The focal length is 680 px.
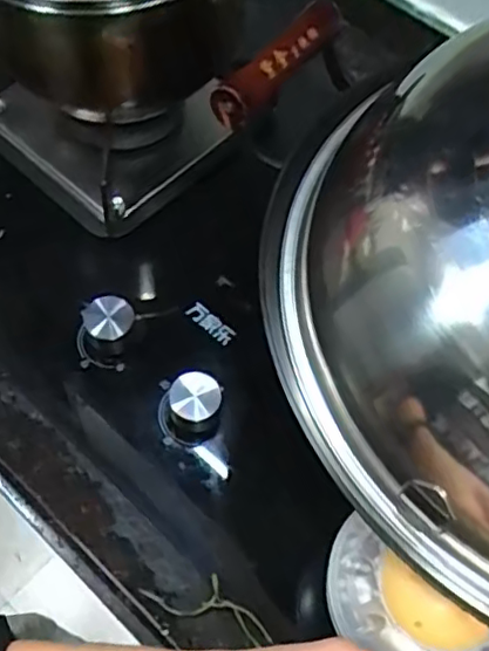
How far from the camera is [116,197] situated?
58.1 cm

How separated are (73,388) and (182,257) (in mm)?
246

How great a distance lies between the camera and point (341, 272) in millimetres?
410

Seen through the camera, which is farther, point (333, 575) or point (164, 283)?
point (164, 283)

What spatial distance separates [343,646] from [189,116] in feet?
1.465

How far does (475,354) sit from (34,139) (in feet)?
1.390

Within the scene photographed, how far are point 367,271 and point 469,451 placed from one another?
4.64 inches

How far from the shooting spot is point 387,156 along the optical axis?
0.381 m

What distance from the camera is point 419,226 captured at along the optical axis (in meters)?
0.403

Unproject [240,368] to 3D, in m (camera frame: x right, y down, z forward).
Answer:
(-0.004, 0.035, 0.533)

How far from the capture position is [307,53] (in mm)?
452

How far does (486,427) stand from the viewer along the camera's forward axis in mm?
372

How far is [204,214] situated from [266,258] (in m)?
0.294

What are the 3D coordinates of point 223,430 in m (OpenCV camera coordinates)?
(-0.017, 0.081, 0.511)

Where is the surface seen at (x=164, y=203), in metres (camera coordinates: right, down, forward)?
(-0.071, -0.105, 0.600)

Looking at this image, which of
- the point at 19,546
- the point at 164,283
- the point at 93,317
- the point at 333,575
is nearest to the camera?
the point at 333,575

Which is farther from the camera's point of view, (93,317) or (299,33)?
(93,317)

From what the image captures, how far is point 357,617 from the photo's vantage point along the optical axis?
382 mm

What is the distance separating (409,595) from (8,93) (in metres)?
0.530

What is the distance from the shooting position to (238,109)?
16.16 inches

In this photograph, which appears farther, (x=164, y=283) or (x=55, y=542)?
(x=164, y=283)

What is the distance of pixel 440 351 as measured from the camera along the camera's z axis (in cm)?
42.7

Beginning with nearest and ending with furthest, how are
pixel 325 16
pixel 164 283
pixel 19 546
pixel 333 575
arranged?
pixel 333 575
pixel 325 16
pixel 164 283
pixel 19 546
